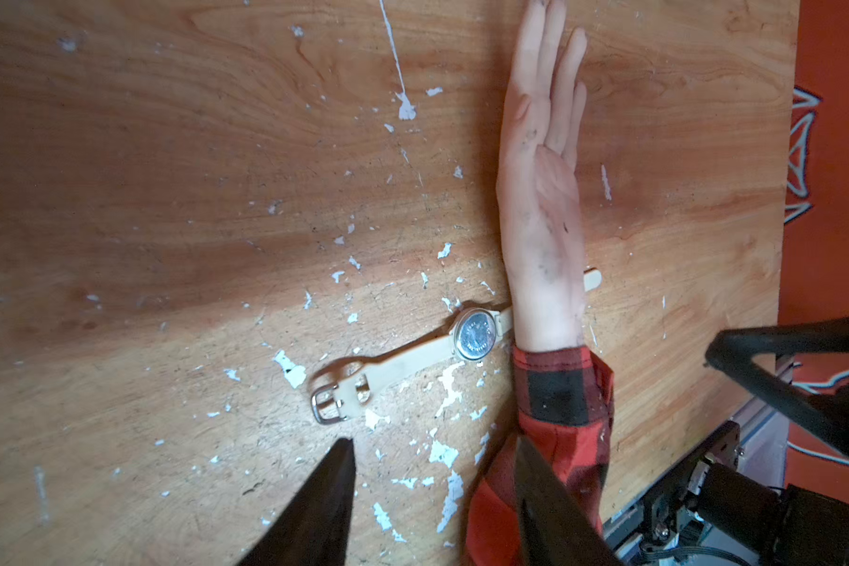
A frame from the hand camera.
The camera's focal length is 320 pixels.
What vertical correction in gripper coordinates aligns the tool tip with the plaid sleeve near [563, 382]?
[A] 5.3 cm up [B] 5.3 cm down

B

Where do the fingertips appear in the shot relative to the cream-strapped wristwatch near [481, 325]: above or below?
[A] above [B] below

B

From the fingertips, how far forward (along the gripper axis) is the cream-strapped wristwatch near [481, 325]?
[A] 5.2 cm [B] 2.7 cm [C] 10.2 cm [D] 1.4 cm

C

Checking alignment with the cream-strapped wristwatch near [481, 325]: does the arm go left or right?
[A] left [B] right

B

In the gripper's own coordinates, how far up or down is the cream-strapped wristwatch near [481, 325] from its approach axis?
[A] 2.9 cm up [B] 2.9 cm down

B

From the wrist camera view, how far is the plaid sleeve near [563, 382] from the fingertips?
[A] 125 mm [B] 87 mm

A

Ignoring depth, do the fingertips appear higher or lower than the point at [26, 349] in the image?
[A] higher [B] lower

B

